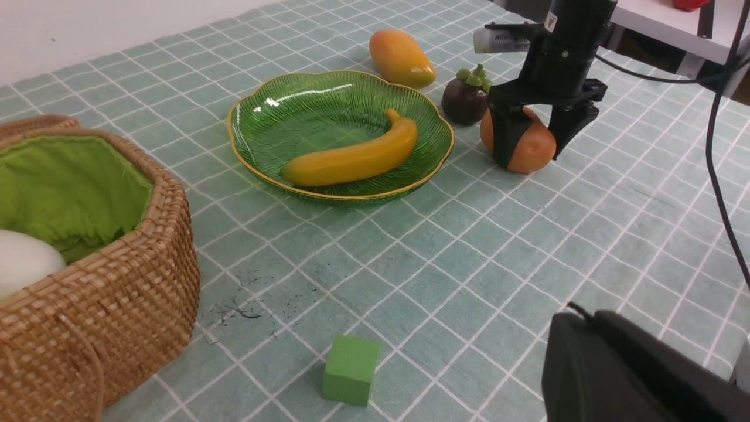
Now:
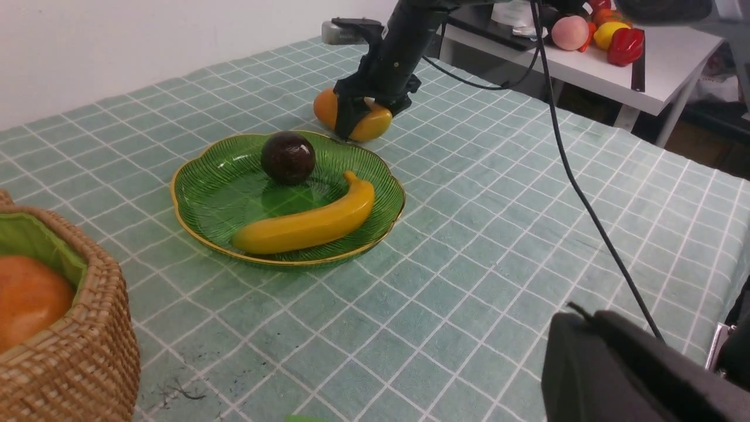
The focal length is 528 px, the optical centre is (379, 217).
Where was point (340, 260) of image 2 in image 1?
[388, 197]
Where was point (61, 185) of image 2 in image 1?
[123, 119]
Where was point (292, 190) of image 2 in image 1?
[341, 130]
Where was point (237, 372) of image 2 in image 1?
[289, 296]
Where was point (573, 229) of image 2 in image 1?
[627, 176]
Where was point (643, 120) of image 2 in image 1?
[709, 69]
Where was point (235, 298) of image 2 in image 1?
[287, 229]
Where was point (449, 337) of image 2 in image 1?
[493, 276]
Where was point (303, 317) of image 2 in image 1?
[352, 250]
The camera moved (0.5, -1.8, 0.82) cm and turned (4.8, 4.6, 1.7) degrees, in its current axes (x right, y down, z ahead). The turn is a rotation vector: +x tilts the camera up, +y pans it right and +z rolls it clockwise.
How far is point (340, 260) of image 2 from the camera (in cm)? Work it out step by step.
In image 1: (388, 197)
Lens distortion: small
Corrected for the turn = (388, 197) rotated by (-4.8, -4.6, -1.7) degrees = (346, 242)
Shift in y = 242 - 260 = -18 px
Pixels from centre = 242 - 217 = 25 px
Depth = (focal length * move down - pixels from centre * move ahead) / shift = (528 * (-1.8) - 25 * 0.82) / (-18) = (-950.4 - 20.5) / (-18) = -970.9 / (-18) = 53.9 cm
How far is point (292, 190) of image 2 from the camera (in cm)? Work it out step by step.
In image 1: (341, 130)
Lens distortion: small
Corrected for the turn = (341, 130) rotated by (-4.8, -4.6, -1.7) degrees = (297, 176)
Shift in y = 176 - 190 = -14 px
Pixels from centre = 176 - 217 = -41 px
Depth = (focal length * move down - pixels from centre * move ahead) / shift = (528 * (-1.8) - (-41) * 0.82) / (-14) = (-950.4 - (-33.62)) / (-14) = -916.78 / (-14) = 65.5 cm
